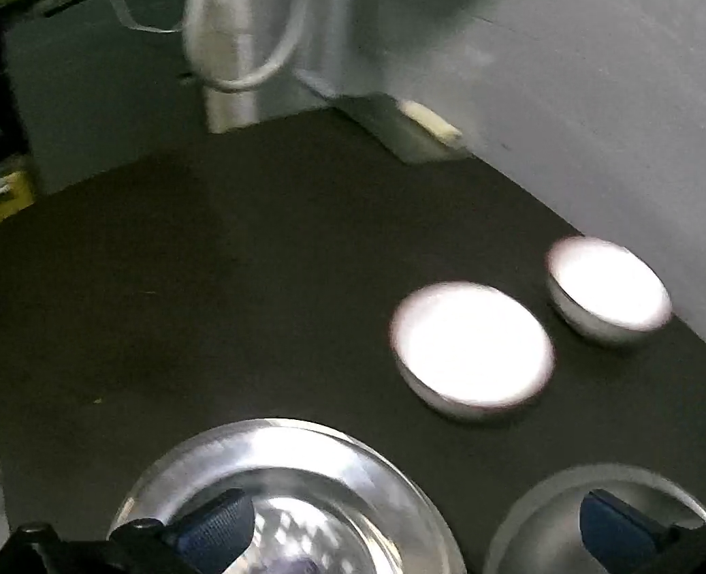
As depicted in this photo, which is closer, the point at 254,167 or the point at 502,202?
the point at 502,202

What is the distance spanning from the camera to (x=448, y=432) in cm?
26.1

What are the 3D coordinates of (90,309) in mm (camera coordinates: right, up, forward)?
(-192, -10, 335)

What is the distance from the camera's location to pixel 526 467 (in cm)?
24.3

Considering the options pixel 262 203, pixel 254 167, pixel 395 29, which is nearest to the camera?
pixel 262 203

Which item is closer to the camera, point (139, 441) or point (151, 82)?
point (139, 441)

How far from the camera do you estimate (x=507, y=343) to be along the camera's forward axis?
287 mm

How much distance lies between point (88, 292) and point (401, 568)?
29.7 cm

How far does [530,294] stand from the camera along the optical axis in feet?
1.115

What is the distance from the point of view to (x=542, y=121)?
15.78 inches

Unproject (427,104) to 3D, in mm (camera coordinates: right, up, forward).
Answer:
(77, 204, 533)

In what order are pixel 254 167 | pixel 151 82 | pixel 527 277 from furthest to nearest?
pixel 151 82 > pixel 254 167 > pixel 527 277

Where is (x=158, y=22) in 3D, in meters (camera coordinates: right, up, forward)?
(-0.414, 0.558, 0.900)

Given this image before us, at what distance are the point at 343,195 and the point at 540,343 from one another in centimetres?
22.4

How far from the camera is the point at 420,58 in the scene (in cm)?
51.3

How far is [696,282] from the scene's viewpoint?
312 millimetres

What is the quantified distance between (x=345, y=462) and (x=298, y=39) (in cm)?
61.6

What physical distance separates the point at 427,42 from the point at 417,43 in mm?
17

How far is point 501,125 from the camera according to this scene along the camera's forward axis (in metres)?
0.447

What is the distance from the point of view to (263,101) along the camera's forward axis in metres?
0.776

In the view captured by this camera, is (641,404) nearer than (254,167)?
Yes

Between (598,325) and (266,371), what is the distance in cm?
20.5

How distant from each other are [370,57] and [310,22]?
0.156m
